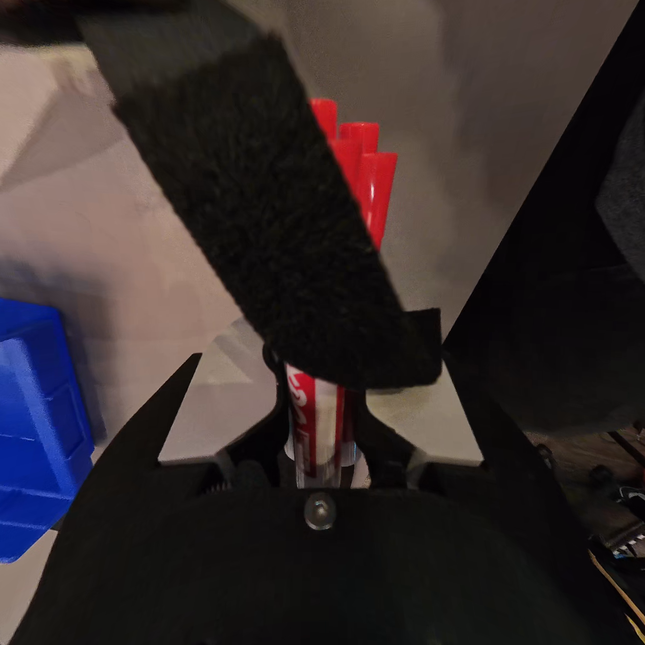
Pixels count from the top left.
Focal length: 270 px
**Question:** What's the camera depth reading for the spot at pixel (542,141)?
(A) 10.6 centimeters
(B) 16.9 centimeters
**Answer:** B

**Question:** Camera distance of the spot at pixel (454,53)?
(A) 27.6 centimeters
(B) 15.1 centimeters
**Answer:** B

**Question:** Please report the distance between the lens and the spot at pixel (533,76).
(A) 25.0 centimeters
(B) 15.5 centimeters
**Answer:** B

